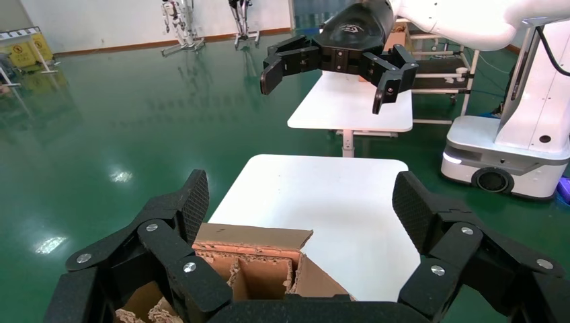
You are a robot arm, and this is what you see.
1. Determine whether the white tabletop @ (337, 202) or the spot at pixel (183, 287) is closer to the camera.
The spot at pixel (183, 287) sits closer.
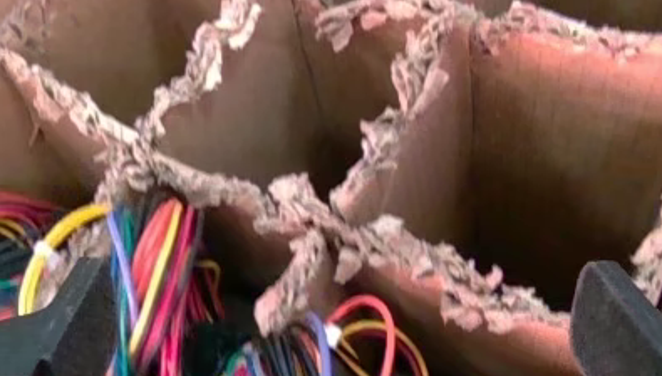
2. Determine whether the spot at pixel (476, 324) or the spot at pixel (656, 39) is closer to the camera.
The spot at pixel (476, 324) sits closer.
